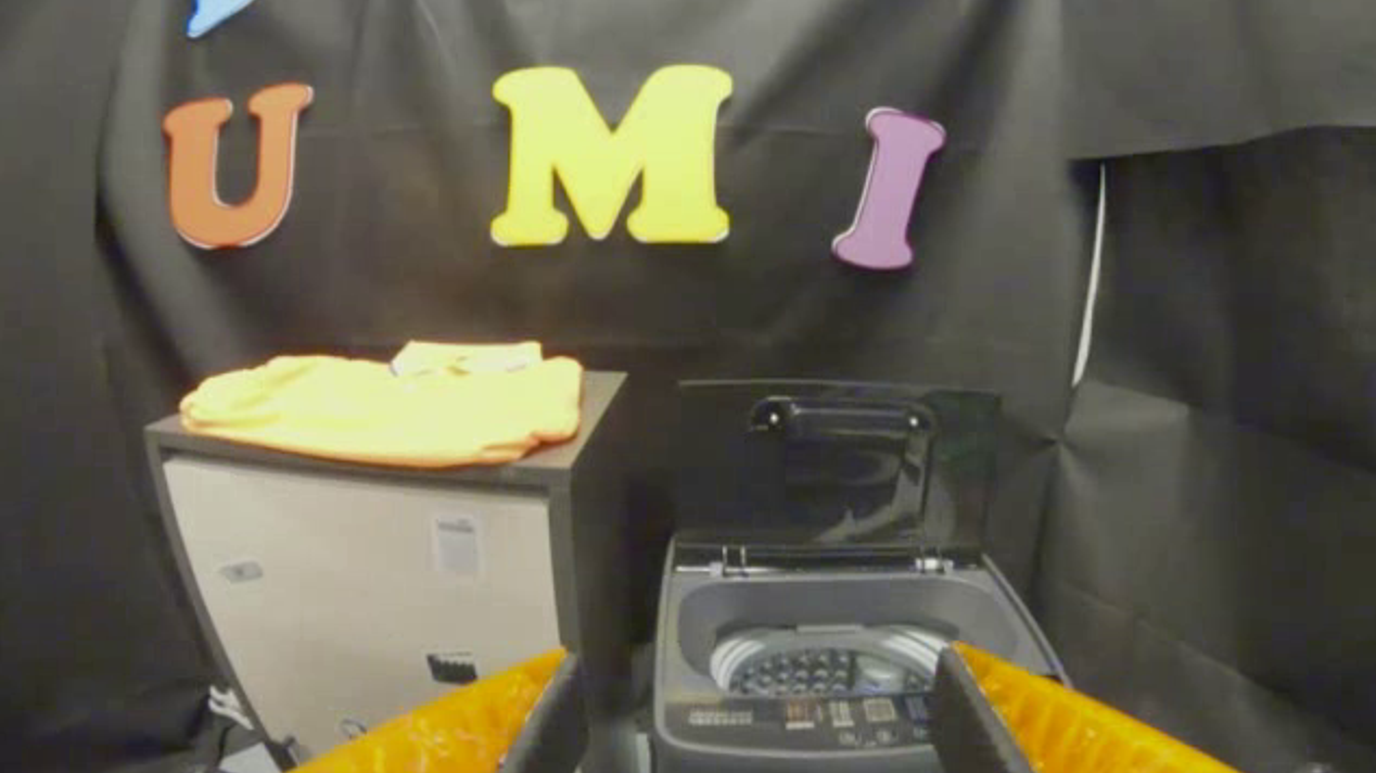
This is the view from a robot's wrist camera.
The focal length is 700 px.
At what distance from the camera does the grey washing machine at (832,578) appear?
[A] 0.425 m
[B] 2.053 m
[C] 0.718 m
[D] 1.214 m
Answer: C
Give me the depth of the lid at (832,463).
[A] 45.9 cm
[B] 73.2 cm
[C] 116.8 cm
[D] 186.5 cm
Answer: B
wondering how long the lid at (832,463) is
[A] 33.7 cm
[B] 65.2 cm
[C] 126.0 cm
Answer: A
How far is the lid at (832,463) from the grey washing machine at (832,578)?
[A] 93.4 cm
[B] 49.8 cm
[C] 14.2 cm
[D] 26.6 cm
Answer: C
